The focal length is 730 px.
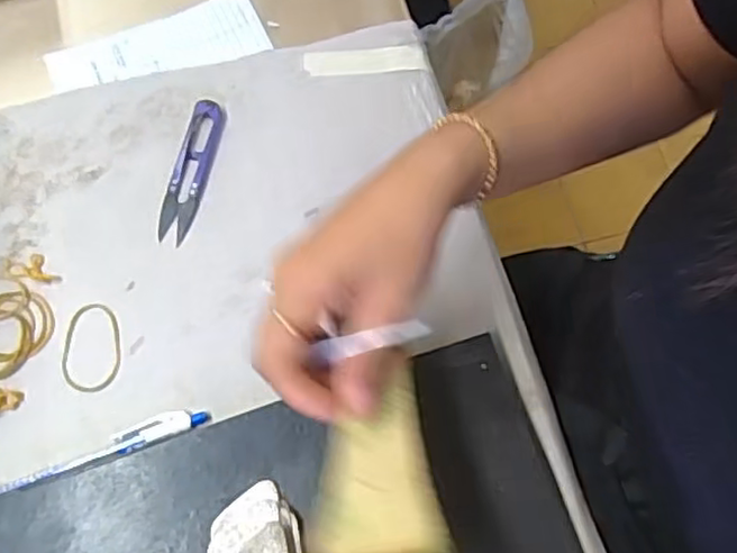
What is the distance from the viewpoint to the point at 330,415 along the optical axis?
324 millimetres

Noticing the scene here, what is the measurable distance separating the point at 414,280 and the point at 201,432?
17.3cm

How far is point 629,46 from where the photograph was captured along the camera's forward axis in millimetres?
398

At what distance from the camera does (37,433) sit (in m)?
0.432

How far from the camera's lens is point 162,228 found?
0.478m

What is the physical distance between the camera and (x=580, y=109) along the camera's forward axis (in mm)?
384

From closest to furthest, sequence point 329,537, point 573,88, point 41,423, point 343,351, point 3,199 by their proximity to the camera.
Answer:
point 329,537, point 343,351, point 573,88, point 41,423, point 3,199

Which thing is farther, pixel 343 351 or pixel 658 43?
pixel 658 43

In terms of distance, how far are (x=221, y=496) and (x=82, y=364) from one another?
12.4 centimetres

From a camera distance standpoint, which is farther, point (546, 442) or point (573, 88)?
point (546, 442)

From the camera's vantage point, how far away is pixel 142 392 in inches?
17.39

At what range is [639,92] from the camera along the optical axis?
1.301 ft

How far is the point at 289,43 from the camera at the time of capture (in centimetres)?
52.6

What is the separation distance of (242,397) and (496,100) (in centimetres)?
22.7

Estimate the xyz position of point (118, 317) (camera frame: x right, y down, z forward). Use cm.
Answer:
(-15.8, 2.6, 45.9)

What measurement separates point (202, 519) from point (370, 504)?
137mm

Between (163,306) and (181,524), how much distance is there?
13.5 centimetres

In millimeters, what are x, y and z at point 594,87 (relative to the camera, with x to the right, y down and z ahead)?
(121, -101, 388)

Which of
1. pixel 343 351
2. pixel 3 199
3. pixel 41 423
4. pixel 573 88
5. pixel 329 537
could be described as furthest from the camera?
pixel 3 199

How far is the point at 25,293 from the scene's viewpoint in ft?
1.517

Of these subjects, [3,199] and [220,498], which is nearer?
[220,498]

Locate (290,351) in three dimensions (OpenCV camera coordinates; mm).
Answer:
(-34, 33, 318)

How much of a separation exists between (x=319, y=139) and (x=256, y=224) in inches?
2.97
